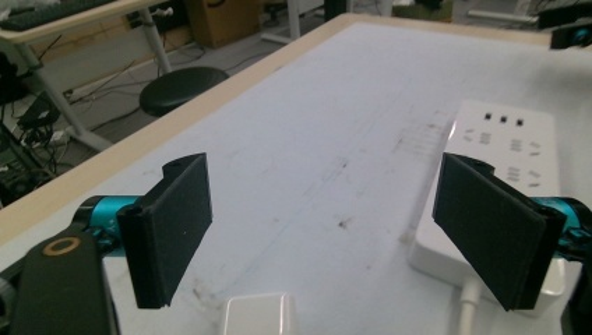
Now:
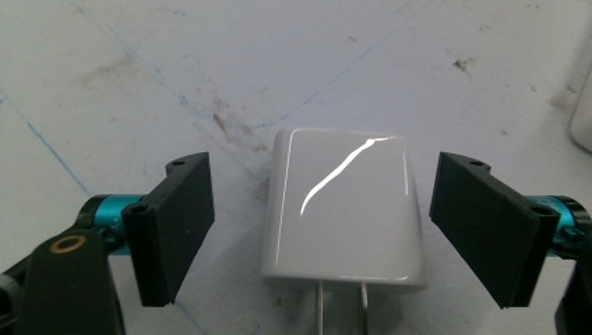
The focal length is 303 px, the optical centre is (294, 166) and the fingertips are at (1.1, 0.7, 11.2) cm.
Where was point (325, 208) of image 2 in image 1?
out of view
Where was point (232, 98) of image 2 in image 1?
[204, 276]
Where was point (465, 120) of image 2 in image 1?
[344, 264]
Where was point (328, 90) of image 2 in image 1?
[261, 259]
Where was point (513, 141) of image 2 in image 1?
[373, 272]
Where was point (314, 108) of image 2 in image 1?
[253, 273]
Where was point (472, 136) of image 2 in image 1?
[348, 274]
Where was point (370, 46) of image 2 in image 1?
[287, 223]
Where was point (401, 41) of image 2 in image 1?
[306, 214]
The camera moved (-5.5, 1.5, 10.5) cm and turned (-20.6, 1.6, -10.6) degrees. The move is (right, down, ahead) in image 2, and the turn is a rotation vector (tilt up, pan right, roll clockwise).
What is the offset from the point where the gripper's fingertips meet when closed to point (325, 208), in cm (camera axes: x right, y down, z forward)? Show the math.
Same point in image 1: out of view, so can't triangulate
Estimated depth ≈ 8.4 cm
Right of the camera = (x - centre x) · depth / focal length = (325 - 294) · 8.4 / 303 = 0.9 cm
Down from the camera = (y - centre y) · depth / focal length = (208 - 166) · 8.4 / 303 = 1.2 cm
From the fingertips = (right, down, depth) - fingertips = (0.9, 1.2, 8.4) - (1.1, 0.7, 11.2) = (-0.2, 0.5, -2.8) cm
Between the fingers? maybe
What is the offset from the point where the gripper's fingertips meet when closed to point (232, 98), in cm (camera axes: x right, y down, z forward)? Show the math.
Same point in image 1: (204, 276)
Lens distortion: small
With the camera's turn undone = (204, 276) rotated by (20.6, -1.6, 10.6) degrees = (191, 146)
Shift in y = 146 - 98 = 48 px
Pixels from centre = 146 - 166 = -20 px
Depth = (focal length · move down - pixels from centre · move ahead) / shift = (303 · 1.5 - (-20) · 10.5) / 48 = (454.5 - (-210)) / 48 = 664.5 / 48 = 13.8 cm
Right of the camera = (x - centre x) · depth / focal length = (232 - 294) · 13.8 / 303 = -2.8 cm
Down from the camera = (y - centre y) · depth / focal length = (98 - 166) · 13.8 / 303 = -3.1 cm
From the fingertips = (right, down, depth) - fingertips = (-2.8, -3.1, 13.8) - (1.1, 0.7, 11.2) = (-3.9, -3.8, 2.6) cm
Between the fingers? no
